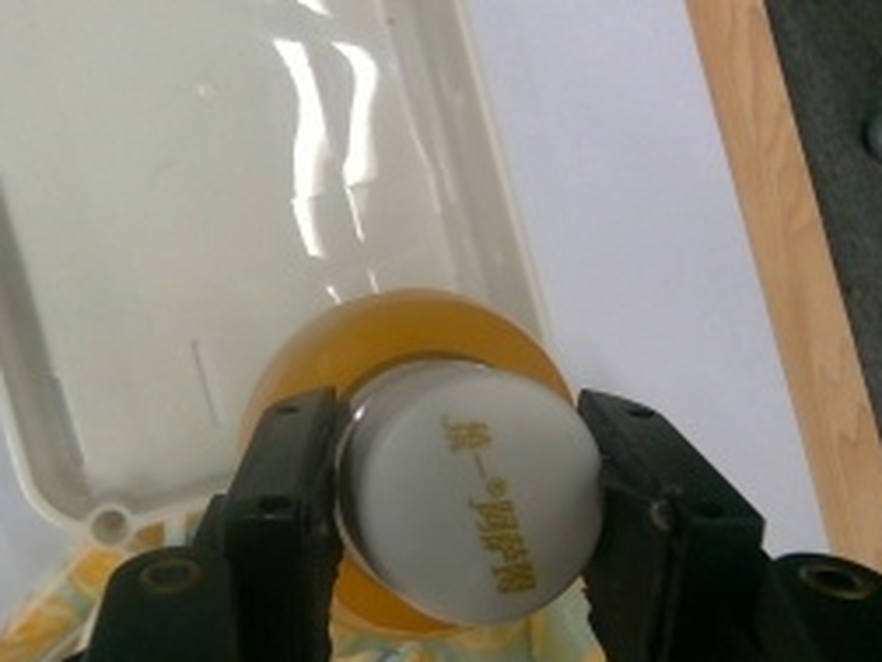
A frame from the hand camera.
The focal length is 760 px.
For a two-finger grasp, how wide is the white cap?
0.031m
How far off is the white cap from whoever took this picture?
0.090m
